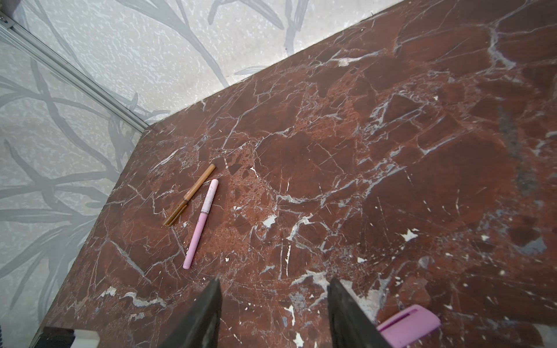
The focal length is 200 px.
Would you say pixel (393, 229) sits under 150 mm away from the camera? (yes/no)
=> no
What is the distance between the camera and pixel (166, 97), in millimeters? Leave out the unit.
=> 633
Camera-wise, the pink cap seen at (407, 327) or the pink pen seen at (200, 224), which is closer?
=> pink cap
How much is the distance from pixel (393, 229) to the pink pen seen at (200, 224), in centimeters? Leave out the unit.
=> 27
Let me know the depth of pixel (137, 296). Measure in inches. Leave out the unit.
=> 13
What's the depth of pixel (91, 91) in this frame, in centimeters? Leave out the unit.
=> 60
